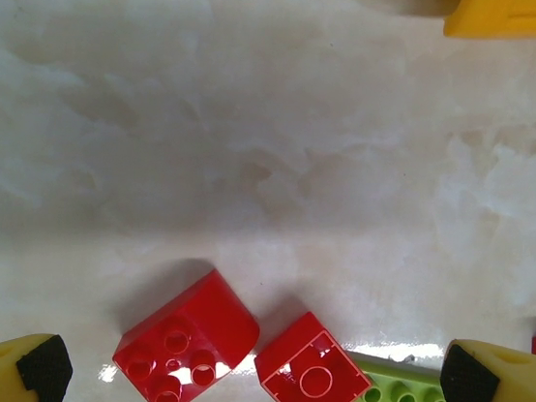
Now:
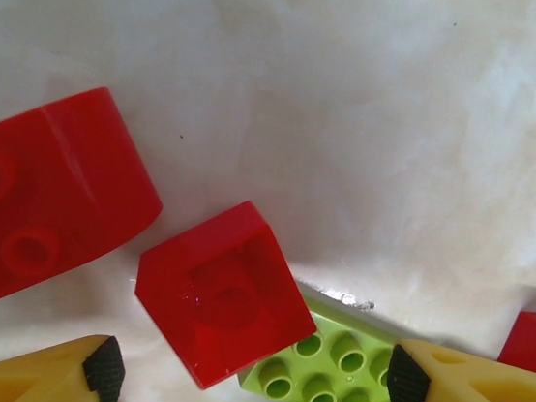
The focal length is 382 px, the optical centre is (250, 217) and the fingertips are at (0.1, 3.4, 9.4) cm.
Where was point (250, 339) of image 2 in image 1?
[332, 398]
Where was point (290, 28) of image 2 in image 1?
[308, 208]
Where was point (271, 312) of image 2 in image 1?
[340, 379]
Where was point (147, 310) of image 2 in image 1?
[268, 392]
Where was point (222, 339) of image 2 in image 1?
[315, 401]
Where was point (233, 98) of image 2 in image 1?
[285, 254]
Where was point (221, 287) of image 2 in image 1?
[307, 370]
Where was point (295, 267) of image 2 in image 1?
[350, 344]
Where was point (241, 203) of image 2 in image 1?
[305, 314]
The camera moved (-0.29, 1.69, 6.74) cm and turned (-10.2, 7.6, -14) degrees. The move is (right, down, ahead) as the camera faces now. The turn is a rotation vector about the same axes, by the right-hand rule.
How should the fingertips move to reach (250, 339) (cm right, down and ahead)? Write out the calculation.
Same point in image 1: (332, 398)
Lens distortion: small, but the parallax is too slight for a reliable depth
Depth ~ 9.0 cm
Right of the camera = (x - centre x) * depth / focal length = (250 - 250) * 9.0 / 382 = 0.0 cm
Down from the camera = (y - centre y) * depth / focal length = (339 - 217) * 9.0 / 382 = 2.9 cm
From the fingertips = (right, down, depth) - fingertips = (0.0, 2.9, 9.0) - (0.1, 3.4, 9.4) = (-0.1, -0.5, -0.4) cm
Would the fingertips close on that exact spot? yes
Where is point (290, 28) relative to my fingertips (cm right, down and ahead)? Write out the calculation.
Same point in image 1: (308, 208)
Lens distortion: small
Corrected for the turn = (308, 208) rotated by (10.2, -7.6, 14) degrees = (267, 148)
Parallax in y = 148 - 28 = 120 px
Pixels from centre = 148 - 217 = -69 px
Depth = (focal length * move down - pixels from centre * move ahead) / parallax = (382 * 1.69 - (-69) * 6.74) / 120 = (645.58 - (-465.06)) / 120 = 1110.64 / 120 = 9.3 cm
Right of the camera = (x - centre x) * depth / focal length = (290 - 250) * 9.3 / 382 = 1.0 cm
Down from the camera = (y - centre y) * depth / focal length = (28 - 217) * 9.3 / 382 = -4.6 cm
From the fingertips = (right, down, depth) - fingertips = (1.0, -4.6, 9.3) - (0.1, 3.4, 9.4) = (0.9, -8.0, -0.1) cm
Would the fingertips close on that exact spot? no
